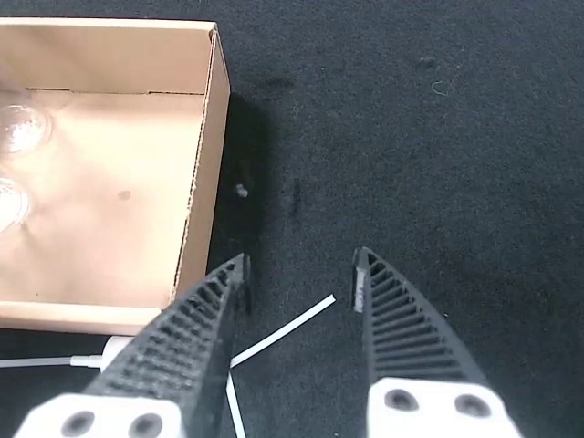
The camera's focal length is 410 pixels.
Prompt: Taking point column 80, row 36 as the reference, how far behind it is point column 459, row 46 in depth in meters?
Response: 0.041 m

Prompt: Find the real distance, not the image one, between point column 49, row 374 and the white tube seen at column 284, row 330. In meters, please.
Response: 0.113 m

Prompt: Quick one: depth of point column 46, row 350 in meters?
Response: 0.201 m

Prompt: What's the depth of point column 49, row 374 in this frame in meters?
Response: 0.196 m

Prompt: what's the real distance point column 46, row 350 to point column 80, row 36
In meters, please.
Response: 0.159 m

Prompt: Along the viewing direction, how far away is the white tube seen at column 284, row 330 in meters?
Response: 0.198 m

